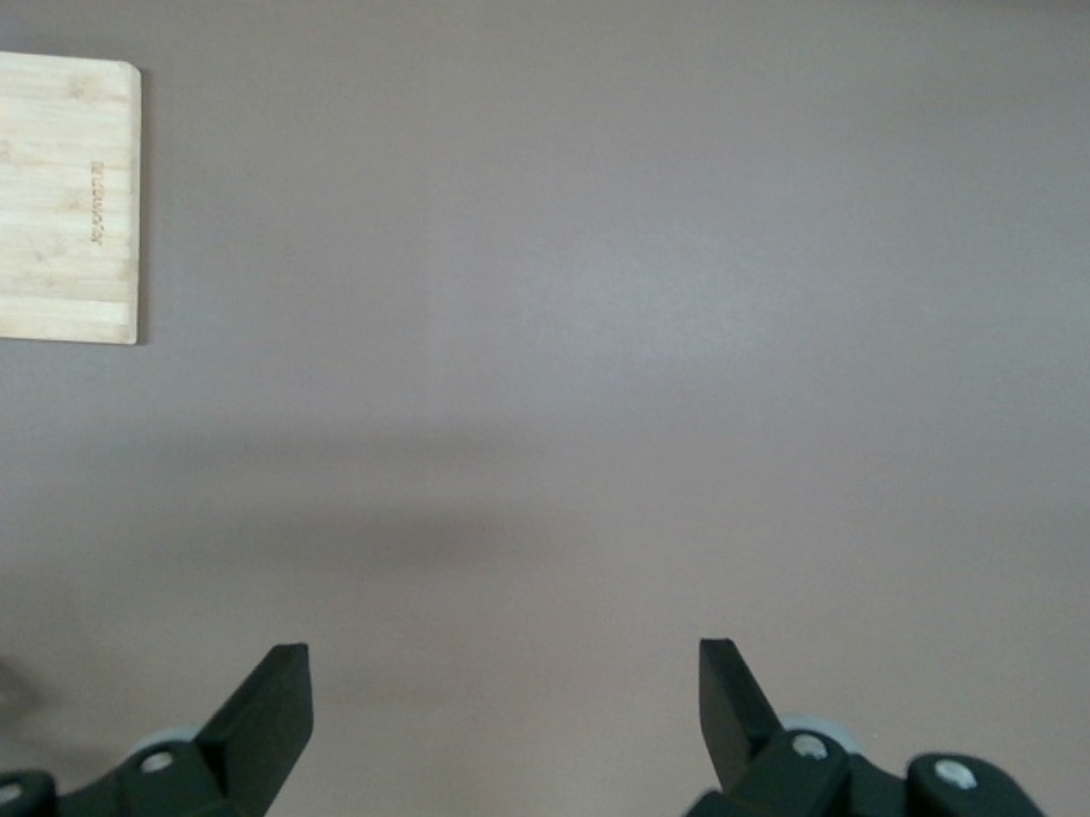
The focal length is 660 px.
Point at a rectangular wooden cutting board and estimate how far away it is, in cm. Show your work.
Pixel: (70, 111)
Edge pixels: (70, 58), (70, 339)
Size in the image = 339 - 58 = 281 px
Physical size ~ 23.8 cm
Depth = focal length * physical size / size in the image = 660 * 23.8 / 281 = 55.9 cm
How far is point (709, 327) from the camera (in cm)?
59.8
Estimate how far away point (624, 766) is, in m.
0.63
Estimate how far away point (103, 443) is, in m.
0.59
